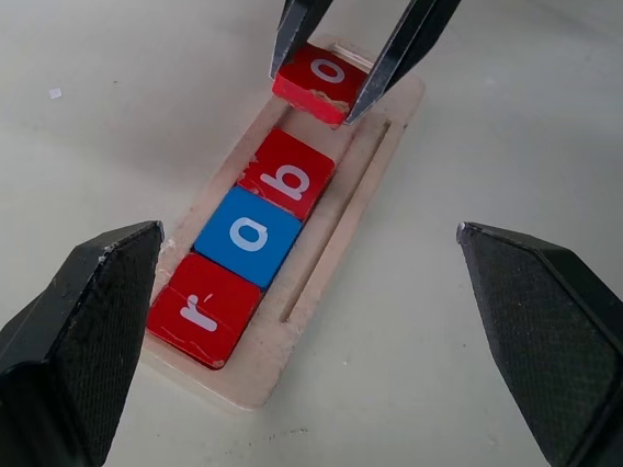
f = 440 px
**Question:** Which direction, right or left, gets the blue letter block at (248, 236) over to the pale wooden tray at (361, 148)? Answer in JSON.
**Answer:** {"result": "right"}

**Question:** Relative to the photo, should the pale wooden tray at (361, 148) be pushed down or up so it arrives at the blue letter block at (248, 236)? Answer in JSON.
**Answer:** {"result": "down"}

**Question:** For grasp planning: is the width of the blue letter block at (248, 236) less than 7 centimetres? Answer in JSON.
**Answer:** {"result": true}

